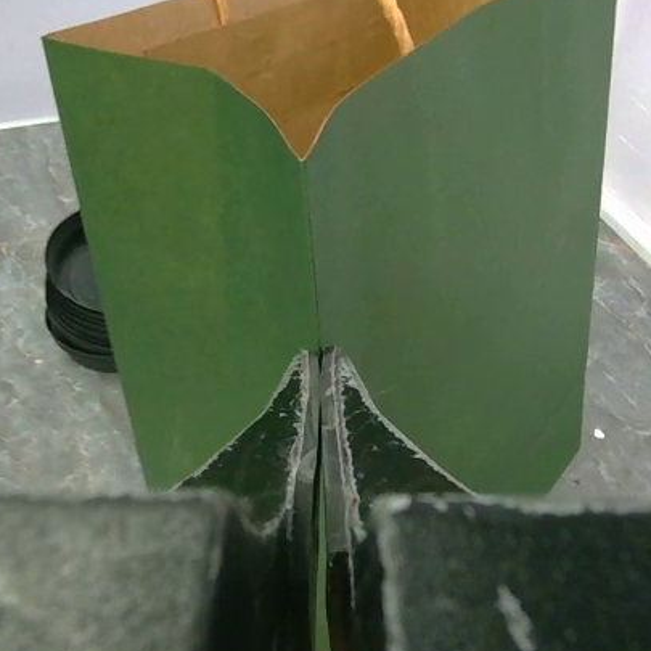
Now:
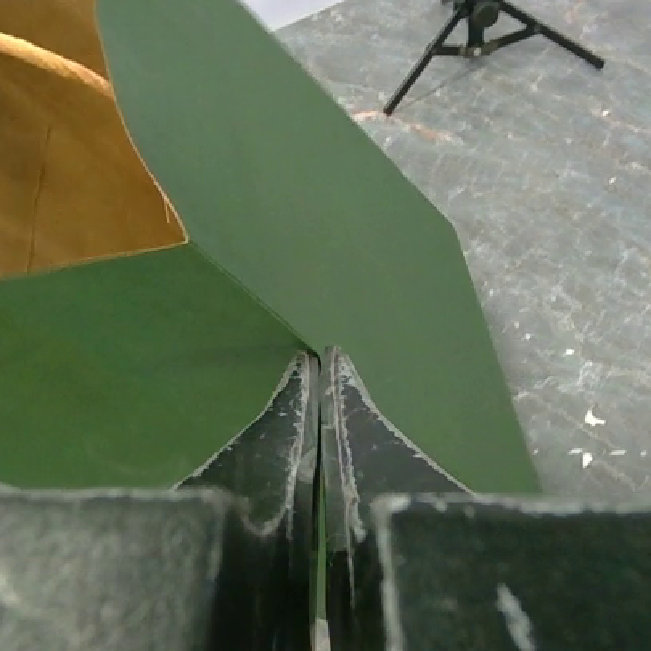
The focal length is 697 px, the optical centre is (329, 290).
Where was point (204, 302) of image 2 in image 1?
moved
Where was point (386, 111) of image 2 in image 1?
hidden
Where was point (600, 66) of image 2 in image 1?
hidden
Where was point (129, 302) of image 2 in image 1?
moved
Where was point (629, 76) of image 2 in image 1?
hidden
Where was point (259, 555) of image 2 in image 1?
on the gripper
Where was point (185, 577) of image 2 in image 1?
on the gripper
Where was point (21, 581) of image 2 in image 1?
on the gripper
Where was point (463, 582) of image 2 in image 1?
on the gripper
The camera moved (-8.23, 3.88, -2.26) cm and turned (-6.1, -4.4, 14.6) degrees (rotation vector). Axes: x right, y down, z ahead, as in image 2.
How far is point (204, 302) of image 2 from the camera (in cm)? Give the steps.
Same point in image 1: it moved, so can't triangulate
Depth by eye ≈ 14.6 cm
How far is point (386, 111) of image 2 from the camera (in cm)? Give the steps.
Same point in image 1: hidden, so can't triangulate
Depth by eye ≈ 59.1 cm
